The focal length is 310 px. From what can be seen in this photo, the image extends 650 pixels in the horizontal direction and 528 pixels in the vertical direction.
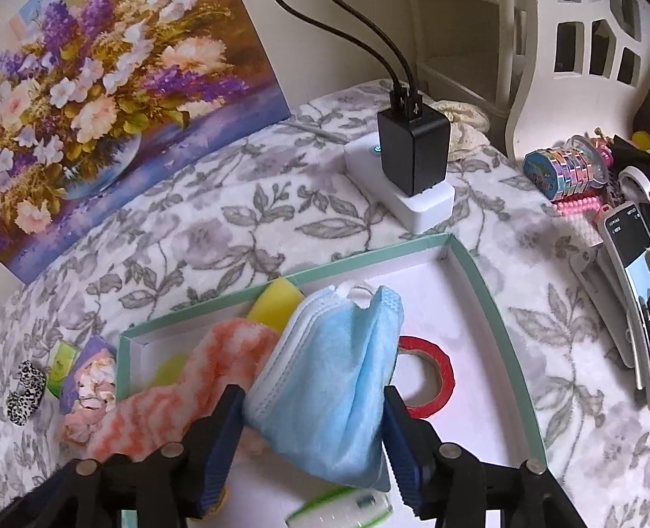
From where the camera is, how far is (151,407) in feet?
0.443

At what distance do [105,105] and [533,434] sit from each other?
1.800 ft

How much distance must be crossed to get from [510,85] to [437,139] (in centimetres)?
24.0

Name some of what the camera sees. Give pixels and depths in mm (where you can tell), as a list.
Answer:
- black charger (412, 153): 199 mm
- flower painting (79, 106)
- small green-and-white tube (342, 515): 99 mm
- worktop (213, 230): 307 mm
- yellow sponge (275, 302): 195 mm
- white power strip (422, 205): 236 mm

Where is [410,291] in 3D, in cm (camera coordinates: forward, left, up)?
(22.3, -6.4, -2.0)

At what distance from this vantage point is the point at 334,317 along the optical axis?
13.1 cm

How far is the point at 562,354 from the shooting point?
0.561ft

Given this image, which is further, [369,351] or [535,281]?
[535,281]

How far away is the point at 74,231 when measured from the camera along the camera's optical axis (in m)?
0.384

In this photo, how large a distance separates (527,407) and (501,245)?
5.48 inches

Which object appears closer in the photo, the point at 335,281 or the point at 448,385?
the point at 448,385

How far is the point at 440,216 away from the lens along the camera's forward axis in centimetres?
24.9

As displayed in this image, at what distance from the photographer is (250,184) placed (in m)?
0.333

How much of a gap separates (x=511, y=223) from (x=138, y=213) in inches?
17.62

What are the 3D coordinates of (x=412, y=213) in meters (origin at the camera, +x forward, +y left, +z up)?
(0.239, -0.070, 0.042)

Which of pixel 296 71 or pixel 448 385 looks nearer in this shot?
pixel 448 385

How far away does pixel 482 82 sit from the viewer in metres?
0.361

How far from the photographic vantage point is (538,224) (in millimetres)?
236
